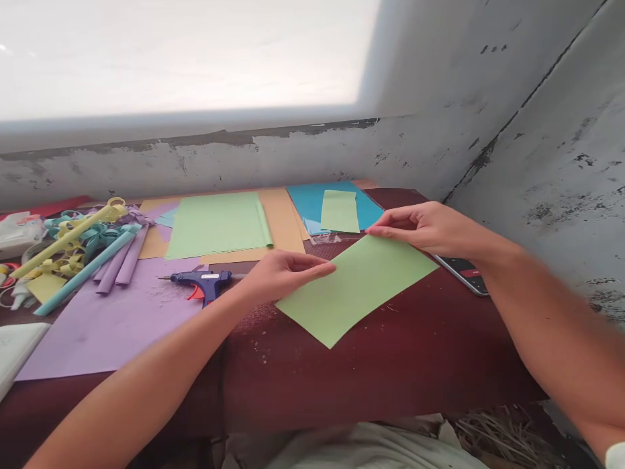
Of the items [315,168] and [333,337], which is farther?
[315,168]

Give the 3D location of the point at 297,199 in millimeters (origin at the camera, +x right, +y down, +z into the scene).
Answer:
(-44, -128, 588)

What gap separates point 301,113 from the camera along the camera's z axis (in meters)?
0.549

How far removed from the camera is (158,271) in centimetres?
36.4

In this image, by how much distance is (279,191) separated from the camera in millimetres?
625

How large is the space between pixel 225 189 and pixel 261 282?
0.561m

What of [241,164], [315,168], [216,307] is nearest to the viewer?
[216,307]

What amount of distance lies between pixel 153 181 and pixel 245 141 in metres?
0.330

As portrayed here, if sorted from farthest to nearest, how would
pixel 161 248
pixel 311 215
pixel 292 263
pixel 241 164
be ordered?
pixel 241 164
pixel 311 215
pixel 161 248
pixel 292 263

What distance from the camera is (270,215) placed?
517mm

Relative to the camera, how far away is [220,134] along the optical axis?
1.764ft

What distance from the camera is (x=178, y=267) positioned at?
0.375 metres

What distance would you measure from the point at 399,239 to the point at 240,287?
0.213 metres

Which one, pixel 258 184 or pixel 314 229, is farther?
pixel 258 184

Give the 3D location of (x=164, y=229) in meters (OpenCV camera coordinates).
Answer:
(-0.352, -0.016, 0.461)

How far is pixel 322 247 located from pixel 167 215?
1.363ft

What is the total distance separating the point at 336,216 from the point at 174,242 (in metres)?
0.380

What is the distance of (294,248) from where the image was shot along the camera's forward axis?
43.4 cm

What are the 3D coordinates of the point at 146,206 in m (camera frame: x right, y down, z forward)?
(-0.476, -0.109, 0.549)

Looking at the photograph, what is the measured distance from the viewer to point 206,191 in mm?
669

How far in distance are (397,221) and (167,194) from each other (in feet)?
2.285

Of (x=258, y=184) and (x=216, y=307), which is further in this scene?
(x=258, y=184)

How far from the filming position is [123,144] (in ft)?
1.623
